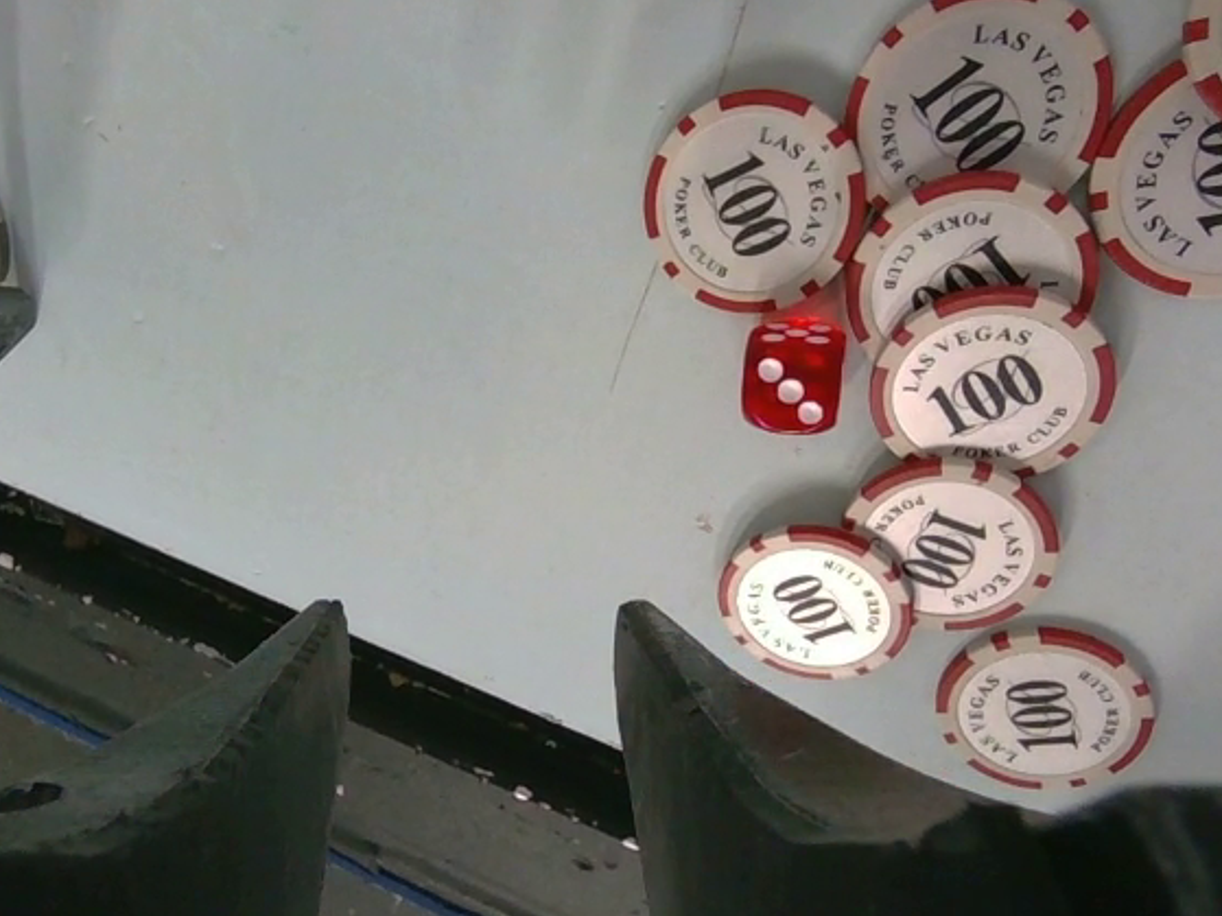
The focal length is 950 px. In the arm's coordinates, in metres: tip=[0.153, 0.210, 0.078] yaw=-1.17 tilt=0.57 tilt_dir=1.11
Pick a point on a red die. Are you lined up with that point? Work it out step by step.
Red die: at (792, 353)
Where the gripper would land: (607, 450)
Error right in the image: about 0.038 m
Error up in the image: about 0.031 m
Image right, in the arm's axes = (cos(yaw), sin(yaw)) = (cos(-1.17), sin(-1.17)) = (0.390, -0.921)
Image up, in the arm's axes = (-sin(yaw), cos(yaw)) = (0.921, 0.390)
Move = error right * image right + error up * image up = 0.038 * (0.390, -0.921) + 0.031 * (0.921, 0.390) = (0.043, -0.023) m
Goal = tip + move = (0.153, 0.210) + (0.043, -0.023) = (0.196, 0.187) m
Distance to move = sqrt(0.043^2 + (-0.023)^2) = 0.049 m
Lined up (within 0.02 m)? 0.049 >= 0.02, so no
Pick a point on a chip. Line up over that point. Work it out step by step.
Chip: at (755, 204)
Where the gripper would land: (607, 450)
Error right in the image: about 0.027 m
Error up in the image: about 0.055 m
Image right, in the arm's axes = (cos(yaw), sin(yaw)) = (cos(-1.17), sin(-1.17)) = (0.390, -0.921)
Image up, in the arm's axes = (-sin(yaw), cos(yaw)) = (0.921, 0.390)
Move = error right * image right + error up * image up = 0.027 * (0.390, -0.921) + 0.055 * (0.921, 0.390) = (0.061, -0.003) m
Goal = tip + move = (0.153, 0.210) + (0.061, -0.003) = (0.214, 0.207) m
Distance to move = sqrt(0.061^2 + (-0.003)^2) = 0.061 m
Lined up to begin with (within 0.02 m)? 0.061 >= 0.02, so no
